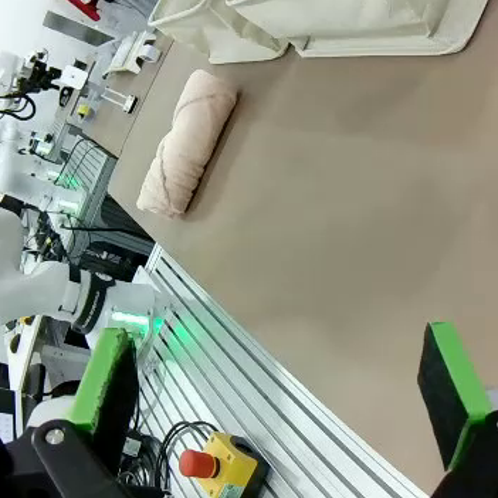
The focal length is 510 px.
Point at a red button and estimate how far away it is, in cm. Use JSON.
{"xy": [197, 464], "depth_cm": 59.8}
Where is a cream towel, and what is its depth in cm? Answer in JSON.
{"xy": [206, 102], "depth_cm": 68.8}
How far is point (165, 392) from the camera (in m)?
0.920
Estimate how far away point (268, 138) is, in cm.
61.8
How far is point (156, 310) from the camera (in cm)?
104.4
